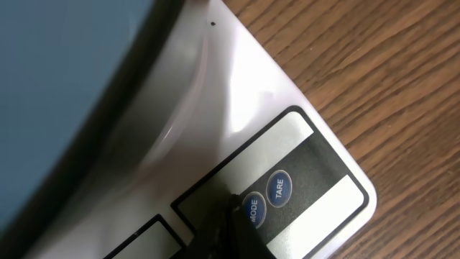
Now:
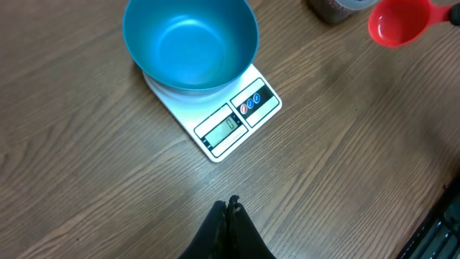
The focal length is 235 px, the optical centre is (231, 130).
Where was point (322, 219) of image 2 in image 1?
out of view
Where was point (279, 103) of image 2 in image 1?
[369, 201]
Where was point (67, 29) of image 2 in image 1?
out of view
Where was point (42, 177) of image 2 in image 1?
out of view
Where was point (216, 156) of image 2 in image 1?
out of view
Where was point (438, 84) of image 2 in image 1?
out of view
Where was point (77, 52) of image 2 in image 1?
out of view
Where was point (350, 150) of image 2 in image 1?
out of view
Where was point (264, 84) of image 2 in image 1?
[314, 133]
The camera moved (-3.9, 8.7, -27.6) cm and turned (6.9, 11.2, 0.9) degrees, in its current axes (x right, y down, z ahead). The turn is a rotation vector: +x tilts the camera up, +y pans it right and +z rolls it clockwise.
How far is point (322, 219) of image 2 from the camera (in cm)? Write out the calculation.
Match in image 1: out of view, so can't triangulate
Estimated depth ≈ 36.7 cm
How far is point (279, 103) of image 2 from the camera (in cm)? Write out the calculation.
Match in image 1: (369, 201)
Lens distortion: small
With the camera's turn undone = (369, 201) rotated by (-6.9, -11.2, -0.9) degrees = (318, 223)
Parallax in y = 223 - 103 = 120 px
Pixels from centre = 223 - 130 = 93 px
Depth = (focal length × move down - pixels from centre × move ahead) / parallax = (235 × 8.7 - 93 × (-27.6)) / 120 = (2044.5 - (-2566.8)) / 120 = 4611.3 / 120 = 38.4 cm
